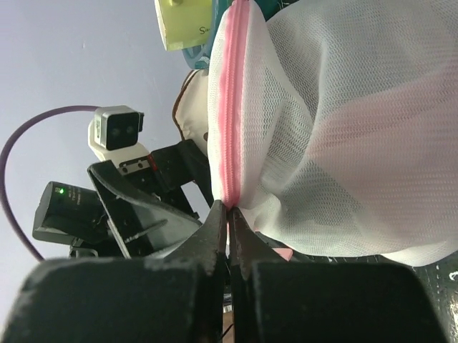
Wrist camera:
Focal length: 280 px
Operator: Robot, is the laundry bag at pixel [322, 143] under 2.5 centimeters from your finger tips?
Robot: no
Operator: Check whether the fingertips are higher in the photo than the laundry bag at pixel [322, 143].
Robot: no
